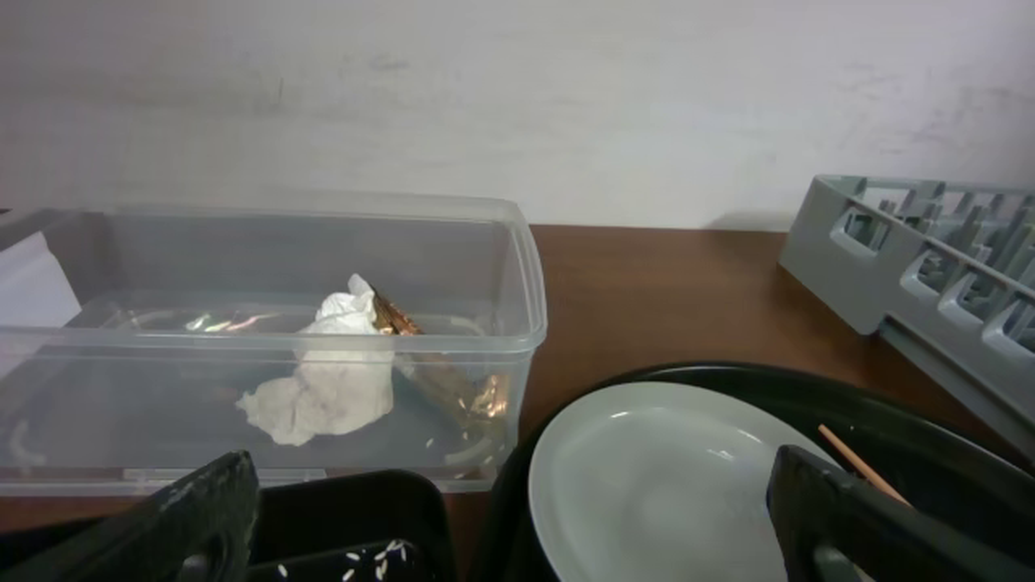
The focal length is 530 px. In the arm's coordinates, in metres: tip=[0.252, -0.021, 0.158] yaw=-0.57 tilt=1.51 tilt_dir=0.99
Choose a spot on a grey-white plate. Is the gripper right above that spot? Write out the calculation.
Grey-white plate: at (655, 453)
Where the gripper would land: below the image
Gap right in the image ≈ 0.100 m
Gap up in the image ≈ 0.167 m
Image right, in the arm's axes = (cos(yaw), sin(yaw)) = (cos(-0.57), sin(-0.57)) = (0.842, -0.540)
Image up, in the arm's axes = (-sin(yaw), cos(yaw)) = (0.540, 0.842)
Move = gap right × image right + gap up × image up = 0.100 × (0.842, -0.540) + 0.167 × (0.540, 0.842) = (0.174, 0.087) m
Target = tip + move = (0.252, -0.021) + (0.174, 0.087) = (0.426, 0.066) m
Distance to move = √(0.174² + 0.087²) = 0.195 m
Lined up (within 0.02 m)? 0.195 ≥ 0.02, so no
